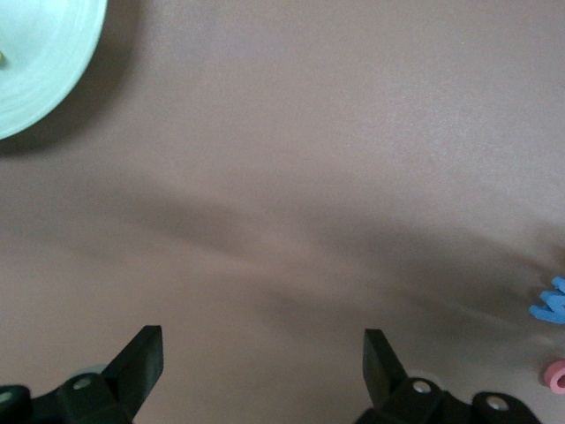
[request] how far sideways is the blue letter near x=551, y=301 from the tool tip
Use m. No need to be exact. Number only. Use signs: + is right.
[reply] 0.23
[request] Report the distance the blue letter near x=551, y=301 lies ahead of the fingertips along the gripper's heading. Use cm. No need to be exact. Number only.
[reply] 11
